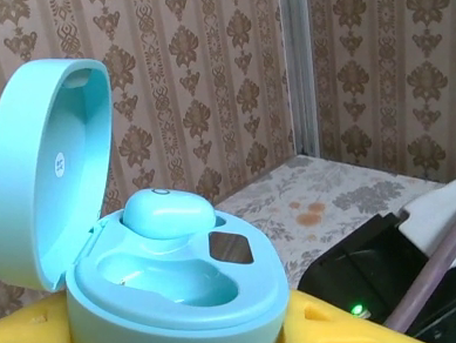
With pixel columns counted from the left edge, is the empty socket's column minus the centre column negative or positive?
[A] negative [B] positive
A
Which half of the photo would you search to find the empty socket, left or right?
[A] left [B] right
A
